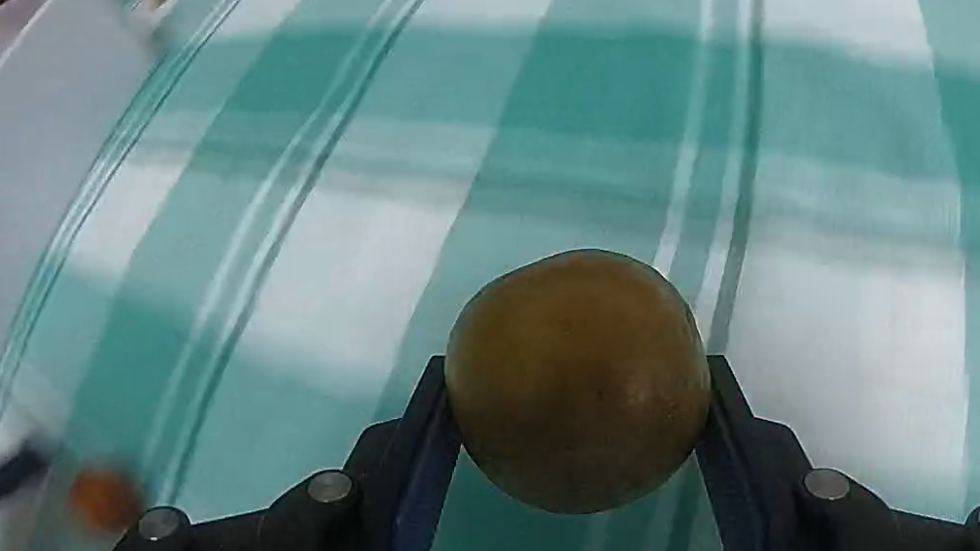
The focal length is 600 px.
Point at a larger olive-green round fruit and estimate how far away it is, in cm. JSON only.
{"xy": [577, 376], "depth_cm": 8.7}
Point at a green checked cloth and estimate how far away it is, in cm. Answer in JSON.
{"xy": [945, 214], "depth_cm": 17.8}
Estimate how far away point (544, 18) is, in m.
0.271
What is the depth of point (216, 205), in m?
0.245
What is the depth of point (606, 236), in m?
0.199
